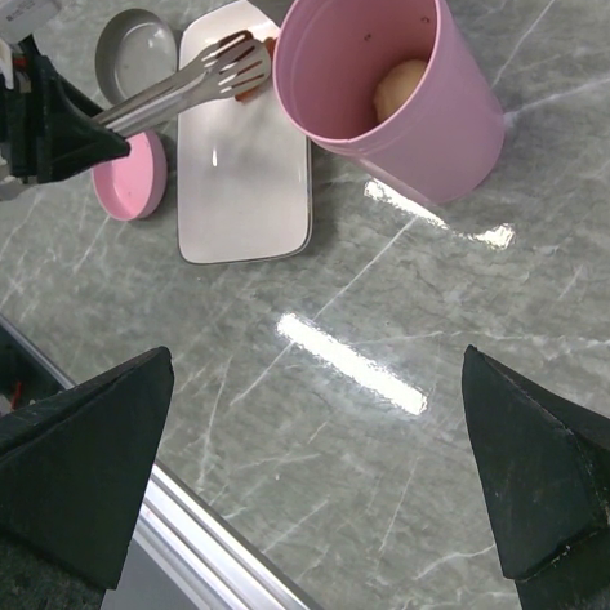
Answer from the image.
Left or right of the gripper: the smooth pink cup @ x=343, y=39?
right
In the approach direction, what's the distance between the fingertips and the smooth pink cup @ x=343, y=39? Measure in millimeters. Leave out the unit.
265
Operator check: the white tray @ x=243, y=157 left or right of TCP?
left
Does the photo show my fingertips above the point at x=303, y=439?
yes
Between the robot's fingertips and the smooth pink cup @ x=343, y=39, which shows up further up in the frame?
the smooth pink cup @ x=343, y=39
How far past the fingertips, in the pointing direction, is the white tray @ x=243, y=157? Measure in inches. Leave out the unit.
13.4
